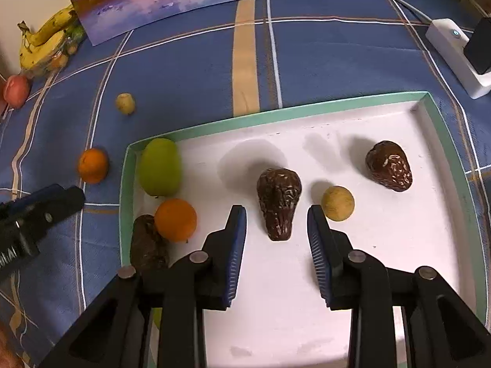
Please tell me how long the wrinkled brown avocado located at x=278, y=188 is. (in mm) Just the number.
53

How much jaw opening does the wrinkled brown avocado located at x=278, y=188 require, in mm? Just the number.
26

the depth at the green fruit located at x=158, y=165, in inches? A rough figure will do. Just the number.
7

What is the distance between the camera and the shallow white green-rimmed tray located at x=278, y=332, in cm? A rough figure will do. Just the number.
15

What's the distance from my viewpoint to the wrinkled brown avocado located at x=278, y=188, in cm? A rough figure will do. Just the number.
16

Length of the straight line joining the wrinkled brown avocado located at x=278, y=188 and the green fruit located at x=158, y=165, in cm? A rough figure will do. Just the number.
10

